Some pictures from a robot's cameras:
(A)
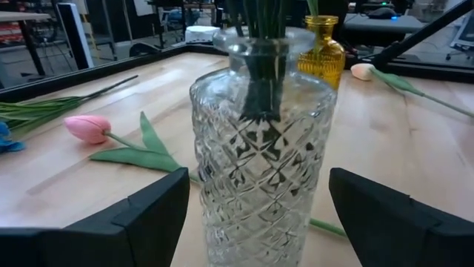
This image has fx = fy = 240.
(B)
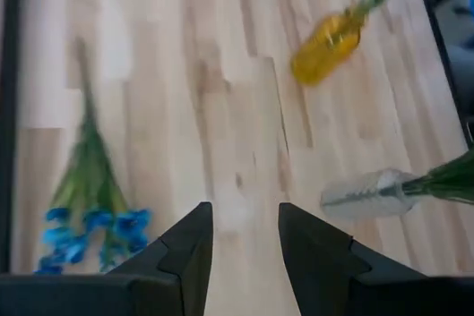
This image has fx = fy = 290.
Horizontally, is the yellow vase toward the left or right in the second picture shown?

right

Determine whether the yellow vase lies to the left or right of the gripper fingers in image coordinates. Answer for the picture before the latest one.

right

